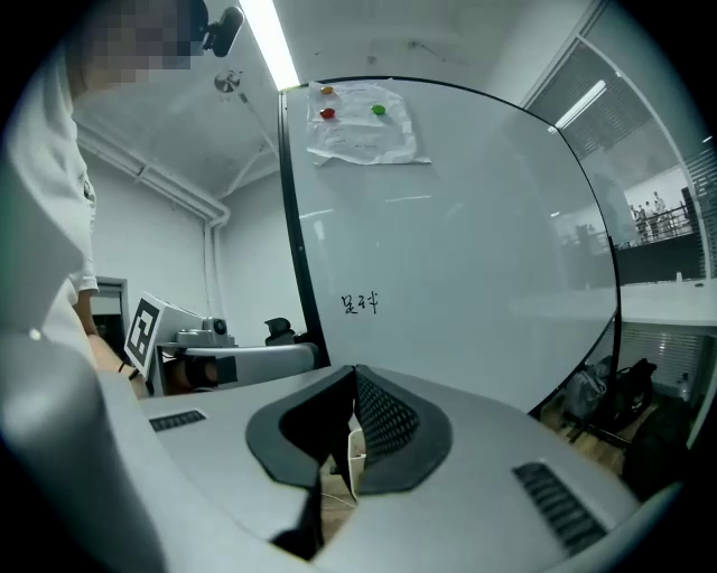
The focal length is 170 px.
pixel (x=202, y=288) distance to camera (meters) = 1.82
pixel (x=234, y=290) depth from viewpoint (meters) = 2.10
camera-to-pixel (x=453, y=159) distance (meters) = 0.25
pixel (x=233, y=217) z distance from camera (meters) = 2.19
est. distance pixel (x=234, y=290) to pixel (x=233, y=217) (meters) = 1.16
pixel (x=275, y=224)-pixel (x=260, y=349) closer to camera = pixel (x=260, y=349)
